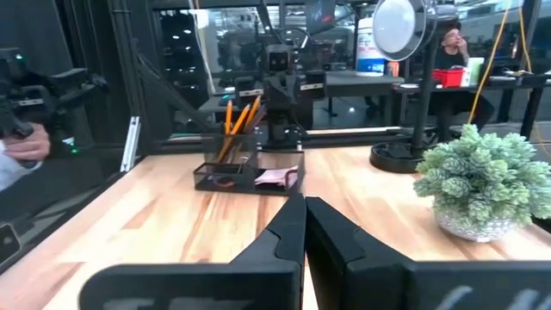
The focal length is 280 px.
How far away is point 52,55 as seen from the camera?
2.068 meters

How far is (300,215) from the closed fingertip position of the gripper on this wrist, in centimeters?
2.6

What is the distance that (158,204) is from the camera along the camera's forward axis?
50.0 centimetres

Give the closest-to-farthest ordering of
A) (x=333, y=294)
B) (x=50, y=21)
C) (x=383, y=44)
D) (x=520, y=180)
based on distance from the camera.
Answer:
(x=333, y=294) → (x=520, y=180) → (x=383, y=44) → (x=50, y=21)

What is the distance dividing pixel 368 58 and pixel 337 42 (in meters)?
0.437

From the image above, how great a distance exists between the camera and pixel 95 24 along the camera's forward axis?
2380mm

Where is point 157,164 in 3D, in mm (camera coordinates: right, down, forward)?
(-306, 24, 691)

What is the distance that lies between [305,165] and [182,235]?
0.327 metres

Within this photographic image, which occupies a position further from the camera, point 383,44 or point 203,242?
point 383,44

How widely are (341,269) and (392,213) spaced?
421 millimetres

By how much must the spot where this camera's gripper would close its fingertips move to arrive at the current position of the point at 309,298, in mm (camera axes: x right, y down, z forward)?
(20, 134, 186)

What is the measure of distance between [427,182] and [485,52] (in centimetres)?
250.8

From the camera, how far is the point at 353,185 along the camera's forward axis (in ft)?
1.783

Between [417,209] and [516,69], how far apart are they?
2.927 m

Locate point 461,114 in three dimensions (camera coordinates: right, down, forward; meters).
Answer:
(1.673, -0.375, 2.575)

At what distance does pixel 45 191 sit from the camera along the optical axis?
0.565 m

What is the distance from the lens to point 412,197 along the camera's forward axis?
491mm

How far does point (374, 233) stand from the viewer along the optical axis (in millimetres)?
397

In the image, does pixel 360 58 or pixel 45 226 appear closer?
pixel 45 226

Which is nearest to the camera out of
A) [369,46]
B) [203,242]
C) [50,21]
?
[203,242]

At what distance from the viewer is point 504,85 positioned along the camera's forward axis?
226.3 centimetres

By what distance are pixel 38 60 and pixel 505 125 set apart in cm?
488.4

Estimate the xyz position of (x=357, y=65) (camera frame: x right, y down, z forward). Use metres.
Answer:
(0.309, -0.361, 1.122)

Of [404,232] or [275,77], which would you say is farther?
[275,77]

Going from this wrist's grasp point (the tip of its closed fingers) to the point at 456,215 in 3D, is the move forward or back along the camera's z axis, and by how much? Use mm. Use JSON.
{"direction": "forward", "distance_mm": 233}

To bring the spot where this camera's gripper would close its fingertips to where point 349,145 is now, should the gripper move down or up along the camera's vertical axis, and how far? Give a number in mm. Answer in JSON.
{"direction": "up", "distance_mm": 44}

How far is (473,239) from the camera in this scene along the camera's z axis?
0.358m
